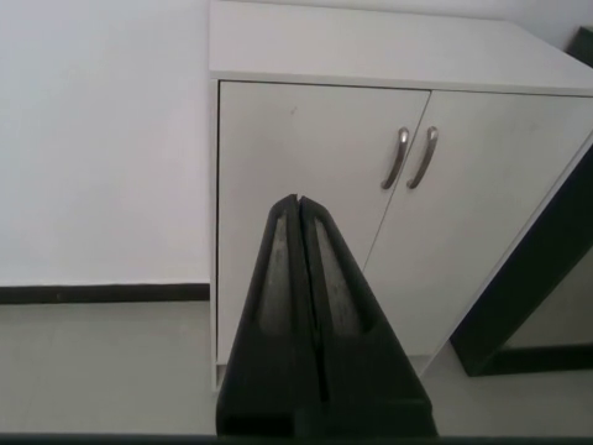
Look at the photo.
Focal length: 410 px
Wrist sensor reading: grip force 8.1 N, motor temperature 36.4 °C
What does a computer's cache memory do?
It keeps frequently used data close to the processor so it can be reached faster.
Does the cabinet at x=403, y=186 fall at a range of less than 30 cm from the camera? Reply YES or NO.
NO.
Is the camera closer to the spot at pixel x=266, y=192 than to the spot at pixel x=458, y=22? Reply YES or NO.
YES.
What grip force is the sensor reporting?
8.1 N
How far off is the spot at pixel x=447, y=127 from whoever took this picture? Report lengths in centimetres.
47
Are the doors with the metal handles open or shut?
Both of the doors are shut.
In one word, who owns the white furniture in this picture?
Unknown
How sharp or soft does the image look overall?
Slightly soft
